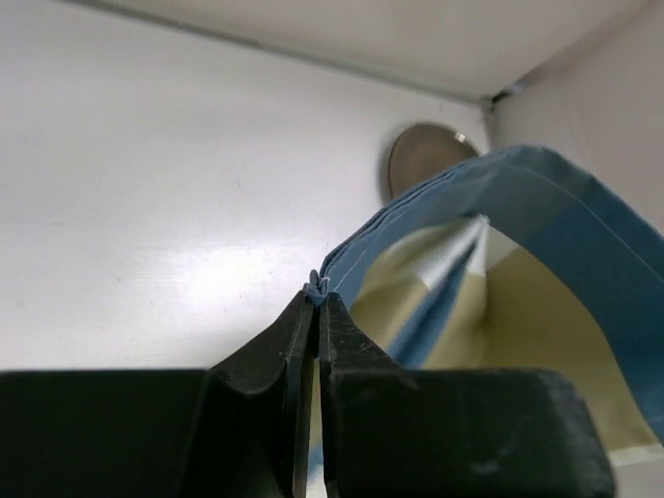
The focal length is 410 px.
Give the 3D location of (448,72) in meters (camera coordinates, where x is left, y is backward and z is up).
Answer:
(-0.206, -0.731, 0.331)

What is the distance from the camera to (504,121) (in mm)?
860

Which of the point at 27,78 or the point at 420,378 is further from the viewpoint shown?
the point at 27,78

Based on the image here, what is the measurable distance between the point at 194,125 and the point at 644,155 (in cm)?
68.9

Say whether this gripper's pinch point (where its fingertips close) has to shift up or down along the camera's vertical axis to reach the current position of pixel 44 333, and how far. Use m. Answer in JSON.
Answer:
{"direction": "down", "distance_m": 0.061}

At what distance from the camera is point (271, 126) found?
566 millimetres

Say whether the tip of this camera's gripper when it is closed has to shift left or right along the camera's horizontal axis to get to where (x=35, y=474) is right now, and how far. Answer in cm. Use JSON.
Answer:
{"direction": "left", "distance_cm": 1.6}

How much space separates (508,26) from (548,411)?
2.467 ft

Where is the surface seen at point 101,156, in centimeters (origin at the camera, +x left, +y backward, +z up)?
(26.2, -45.1, 11.1)

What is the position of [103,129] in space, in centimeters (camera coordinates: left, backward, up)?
(26.4, -45.9, 14.3)

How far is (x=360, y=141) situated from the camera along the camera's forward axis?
638 millimetres

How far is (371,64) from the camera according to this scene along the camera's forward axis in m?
0.68

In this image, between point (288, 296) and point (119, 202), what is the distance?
0.739ft

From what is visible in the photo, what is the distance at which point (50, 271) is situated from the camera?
0.41 metres

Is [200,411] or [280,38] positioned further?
[280,38]

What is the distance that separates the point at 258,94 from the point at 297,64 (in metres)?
0.09

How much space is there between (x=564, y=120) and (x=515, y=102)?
12.3 centimetres

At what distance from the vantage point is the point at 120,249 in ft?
1.45

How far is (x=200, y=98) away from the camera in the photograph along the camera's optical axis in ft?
1.72

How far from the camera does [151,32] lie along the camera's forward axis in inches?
20.16

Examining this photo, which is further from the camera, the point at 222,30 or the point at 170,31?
the point at 222,30

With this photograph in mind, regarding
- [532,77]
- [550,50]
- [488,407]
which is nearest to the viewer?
[488,407]

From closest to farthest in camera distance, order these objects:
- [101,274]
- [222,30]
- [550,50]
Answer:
[101,274] < [222,30] < [550,50]

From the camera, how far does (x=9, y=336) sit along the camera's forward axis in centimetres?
38.1

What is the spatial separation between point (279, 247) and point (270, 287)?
2.18 inches

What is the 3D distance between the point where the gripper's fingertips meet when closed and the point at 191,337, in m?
0.35

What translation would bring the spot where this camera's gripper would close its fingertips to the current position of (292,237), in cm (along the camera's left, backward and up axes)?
(5.1, -39.5, 4.0)
